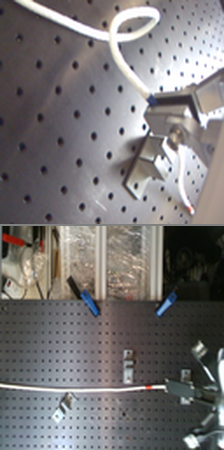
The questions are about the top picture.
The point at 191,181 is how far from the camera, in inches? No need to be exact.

11 inches

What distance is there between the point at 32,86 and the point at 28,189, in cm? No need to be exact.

7 centimetres

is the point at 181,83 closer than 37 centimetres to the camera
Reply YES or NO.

YES

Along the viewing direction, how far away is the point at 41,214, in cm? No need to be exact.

15 centimetres

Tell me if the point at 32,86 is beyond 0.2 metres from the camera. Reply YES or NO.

NO

